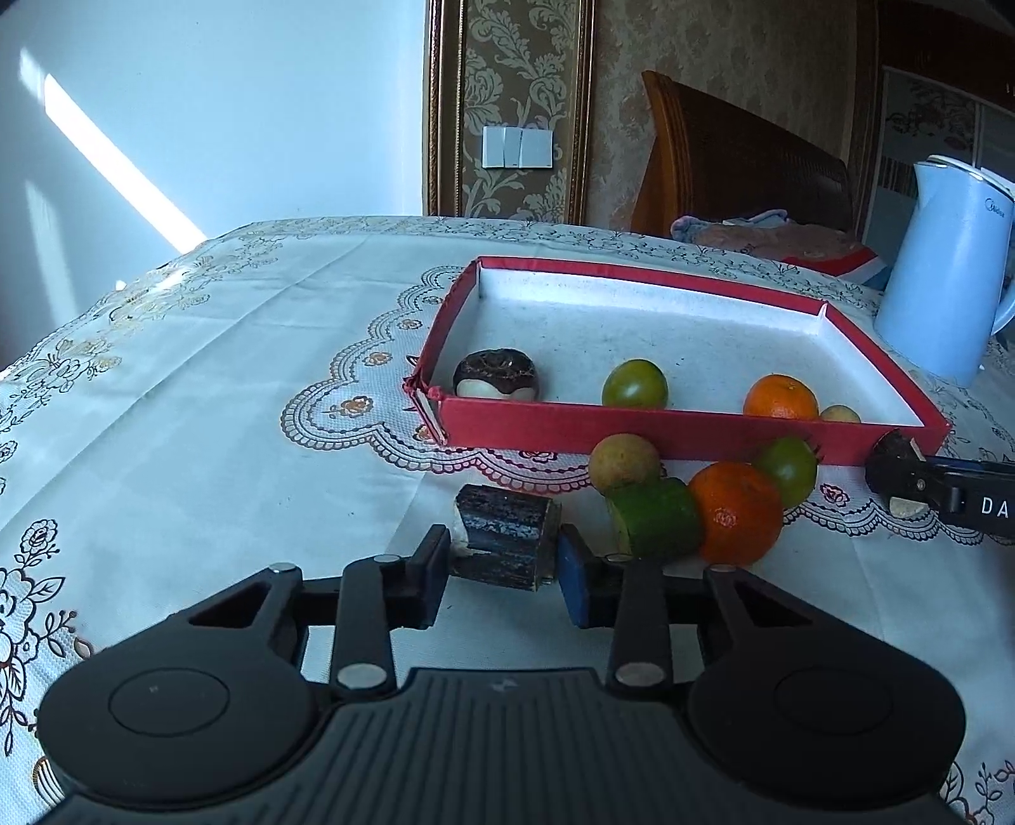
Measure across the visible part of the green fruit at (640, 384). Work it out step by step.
Real size ≈ 3.1 cm
Endpoints: (604, 384), (667, 384)
Apparent size = 667 - 604 = 63 px
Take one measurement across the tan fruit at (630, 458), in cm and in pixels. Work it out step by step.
Real size ≈ 3.0 cm
Endpoints: (588, 470), (656, 451)
Apparent size = √((656 - 588)² + (470 - 451)²) = 71 px
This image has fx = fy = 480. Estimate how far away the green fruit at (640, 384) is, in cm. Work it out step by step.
Depth = focal length · real size / apparent size = 480 · 3.1 / 63 = 23.6 cm
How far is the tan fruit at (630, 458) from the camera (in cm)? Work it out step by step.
Depth = focal length · real size / apparent size = 480 · 3.0 / 71 = 20.3 cm
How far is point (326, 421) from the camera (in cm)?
23.4
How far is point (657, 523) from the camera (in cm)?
15.4
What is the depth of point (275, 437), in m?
0.220
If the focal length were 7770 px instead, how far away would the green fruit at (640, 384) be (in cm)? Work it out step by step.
Depth = focal length · real size / apparent size = 7770 · 3.1 / 63 = 382.3 cm
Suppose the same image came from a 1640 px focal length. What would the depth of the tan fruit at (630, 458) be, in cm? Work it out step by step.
Depth = focal length · real size / apparent size = 1640 · 3.0 / 71 = 69.3 cm
